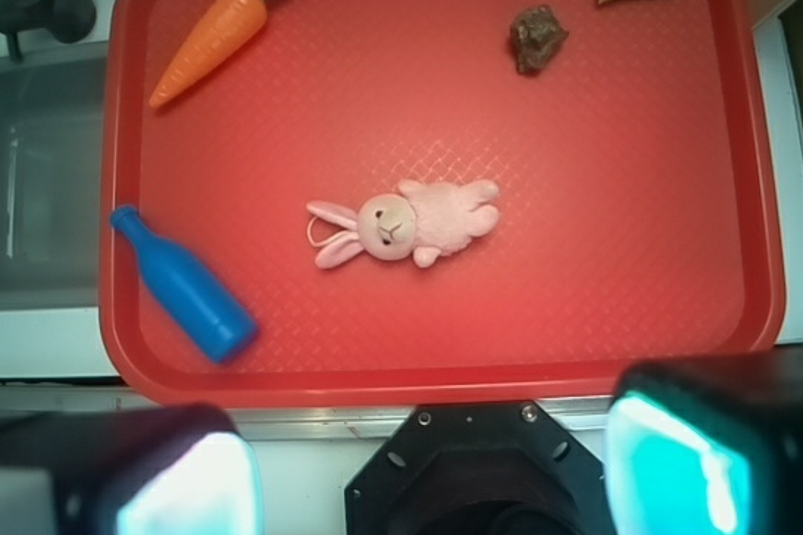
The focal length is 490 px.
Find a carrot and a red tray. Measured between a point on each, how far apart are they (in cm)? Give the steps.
Carrot: at (218, 27), depth ≈ 29.1 cm
Red tray: at (637, 197), depth ≈ 30.7 cm
Gap across the image ≈ 28.3 cm
Depth gap = 30.7 − 29.1 = 1.6 cm
Total distance = √(gap across the image² + depth gap²) = √(28.3² + 1.6²) = 28.3 cm
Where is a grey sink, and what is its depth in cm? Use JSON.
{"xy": [41, 184], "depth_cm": 29.8}
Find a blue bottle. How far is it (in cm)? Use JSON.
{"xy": [183, 288], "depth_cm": 27.0}
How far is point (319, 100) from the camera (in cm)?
30.7
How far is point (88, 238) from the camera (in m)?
0.30
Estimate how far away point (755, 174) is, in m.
0.30
